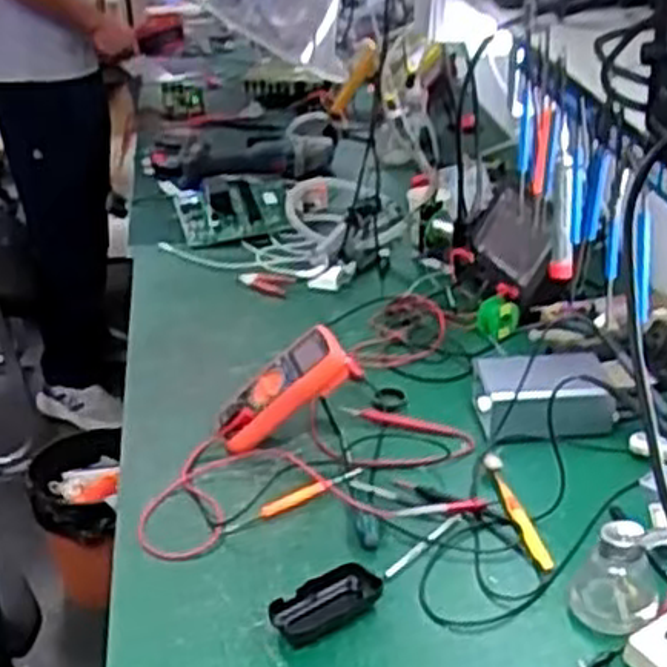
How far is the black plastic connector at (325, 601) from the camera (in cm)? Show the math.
Edges: (276, 630), (380, 577)
Real size ≈ 11.1 cm
Size in the image = sqrt((380 - 276)^2 + (630 - 577)^2) = 117 px
Focal length ≈ 1050 px
Depth = focal length * real size / size in the image = 1050 * 11.1 / 117 = 99.6 cm
